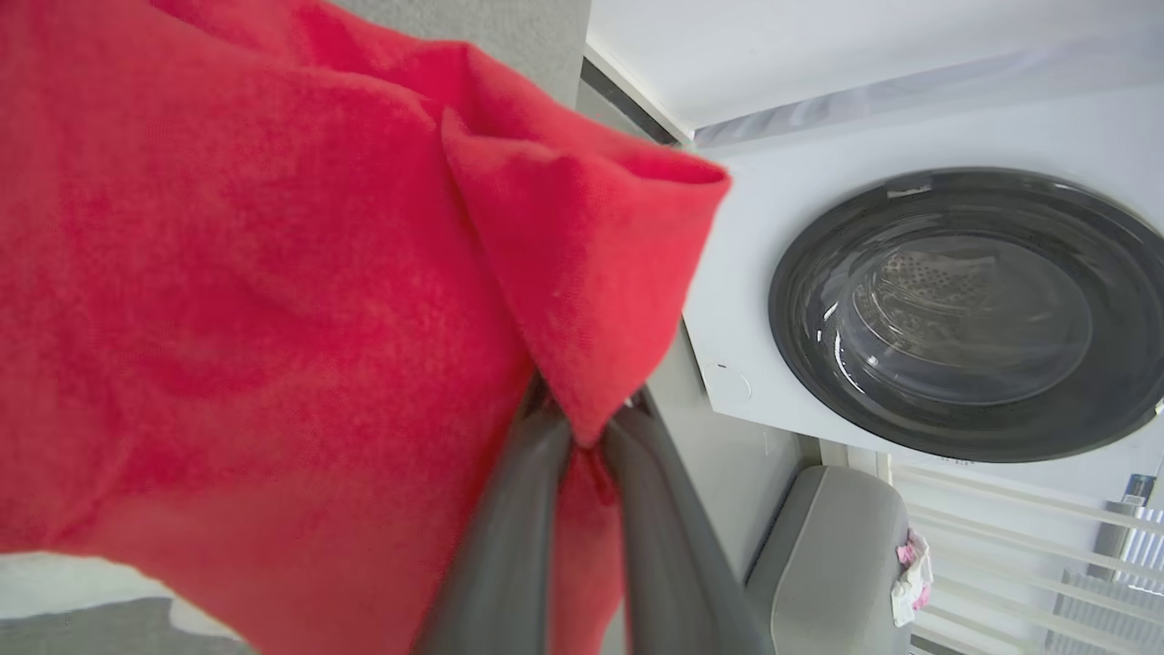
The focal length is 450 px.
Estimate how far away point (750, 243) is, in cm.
68.3
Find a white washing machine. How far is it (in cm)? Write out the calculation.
Pixel: (923, 315)
Edges: (924, 74), (924, 458)
Size in the image = 458 - 74 = 384 px
Actual size ≈ 53.8 cm
Depth = focal length · actual size / size in the image = 450 · 53.8 / 384 = 63.0 cm
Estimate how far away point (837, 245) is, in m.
0.61
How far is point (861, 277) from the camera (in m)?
0.65
